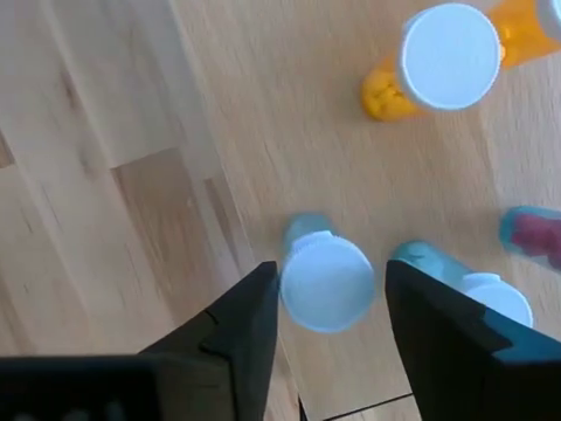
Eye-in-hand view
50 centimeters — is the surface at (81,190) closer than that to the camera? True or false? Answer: True
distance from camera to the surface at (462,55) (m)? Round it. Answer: 0.09 meters
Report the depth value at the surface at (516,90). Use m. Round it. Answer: 0.16 meters
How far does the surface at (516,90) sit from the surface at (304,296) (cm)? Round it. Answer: 13 centimeters
